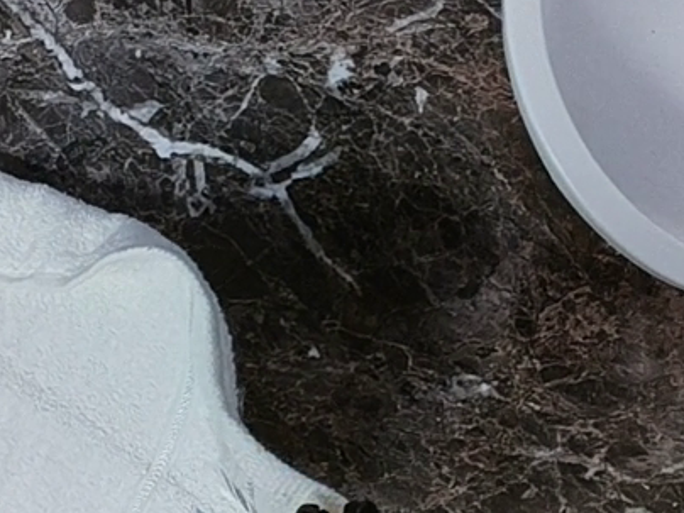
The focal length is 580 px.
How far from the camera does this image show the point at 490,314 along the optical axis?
19.4 cm

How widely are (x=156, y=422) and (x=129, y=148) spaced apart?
103 mm

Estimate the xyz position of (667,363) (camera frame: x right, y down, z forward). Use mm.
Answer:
(119, 40, 188)

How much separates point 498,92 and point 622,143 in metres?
0.049

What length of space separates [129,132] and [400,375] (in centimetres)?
13.4

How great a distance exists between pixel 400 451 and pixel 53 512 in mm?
146

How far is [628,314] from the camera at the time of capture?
18.9 centimetres

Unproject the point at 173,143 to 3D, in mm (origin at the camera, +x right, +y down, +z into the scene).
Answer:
(-62, -42, 205)

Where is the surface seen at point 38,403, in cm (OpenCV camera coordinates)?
(-12.1, 6.0, 20.6)

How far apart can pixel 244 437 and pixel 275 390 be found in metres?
0.020

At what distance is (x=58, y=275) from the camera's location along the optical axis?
201 mm

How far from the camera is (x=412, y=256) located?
197mm

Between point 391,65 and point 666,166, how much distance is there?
0.107m

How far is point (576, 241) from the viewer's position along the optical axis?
19.1cm

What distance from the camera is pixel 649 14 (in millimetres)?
187

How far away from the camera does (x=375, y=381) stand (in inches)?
7.78

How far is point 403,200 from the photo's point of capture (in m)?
0.197

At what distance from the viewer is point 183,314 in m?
0.195
